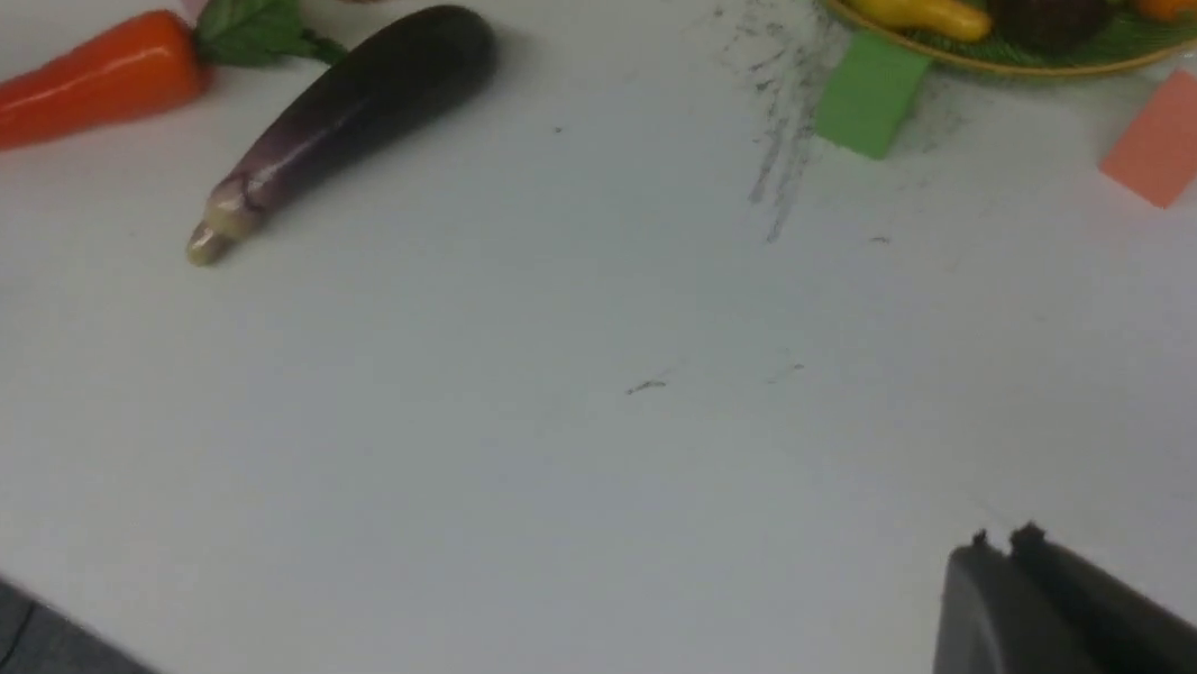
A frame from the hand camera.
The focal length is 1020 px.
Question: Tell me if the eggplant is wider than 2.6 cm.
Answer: yes

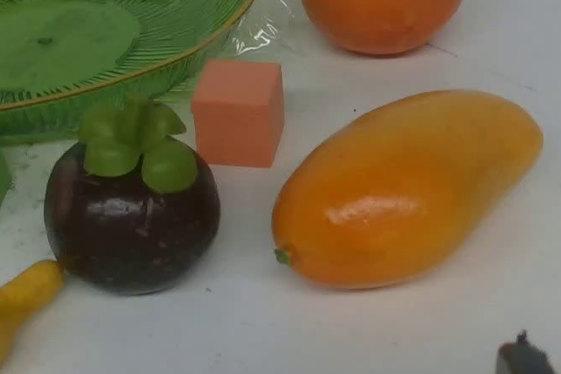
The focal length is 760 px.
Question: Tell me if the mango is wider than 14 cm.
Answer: no

